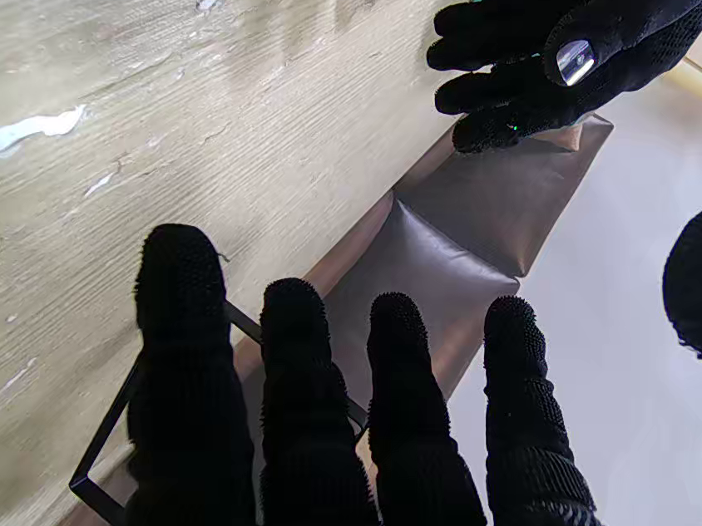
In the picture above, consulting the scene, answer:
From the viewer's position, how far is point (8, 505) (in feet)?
1.036

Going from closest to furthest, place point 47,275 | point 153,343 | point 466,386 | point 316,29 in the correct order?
point 153,343 → point 47,275 → point 316,29 → point 466,386

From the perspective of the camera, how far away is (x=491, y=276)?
57.1cm

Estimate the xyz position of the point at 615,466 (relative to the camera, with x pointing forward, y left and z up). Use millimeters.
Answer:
(466, -289, -224)

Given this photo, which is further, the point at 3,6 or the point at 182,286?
the point at 3,6

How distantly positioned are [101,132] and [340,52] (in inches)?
6.67

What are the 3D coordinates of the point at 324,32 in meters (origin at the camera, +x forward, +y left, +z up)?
(0.271, 0.014, 0.136)

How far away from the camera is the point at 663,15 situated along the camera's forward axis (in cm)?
15.9

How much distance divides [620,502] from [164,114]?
21.34 inches

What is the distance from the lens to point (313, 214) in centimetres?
45.5

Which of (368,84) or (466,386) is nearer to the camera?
(368,84)

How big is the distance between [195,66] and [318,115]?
0.446 feet

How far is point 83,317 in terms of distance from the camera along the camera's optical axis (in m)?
0.255

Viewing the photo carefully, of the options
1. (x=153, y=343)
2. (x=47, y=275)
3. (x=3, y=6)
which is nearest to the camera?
(x=153, y=343)

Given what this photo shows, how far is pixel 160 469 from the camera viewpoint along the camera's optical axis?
0.086 metres

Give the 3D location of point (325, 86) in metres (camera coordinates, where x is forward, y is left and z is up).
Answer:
(0.314, 0.016, 0.120)

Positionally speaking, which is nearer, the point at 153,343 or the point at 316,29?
the point at 153,343

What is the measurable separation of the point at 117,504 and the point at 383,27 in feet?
1.405

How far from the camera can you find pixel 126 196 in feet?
0.730

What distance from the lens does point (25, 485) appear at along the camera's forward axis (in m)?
0.317

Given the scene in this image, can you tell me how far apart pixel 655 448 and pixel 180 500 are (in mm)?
565

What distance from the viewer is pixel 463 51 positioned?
0.248 metres

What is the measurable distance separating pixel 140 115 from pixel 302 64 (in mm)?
110
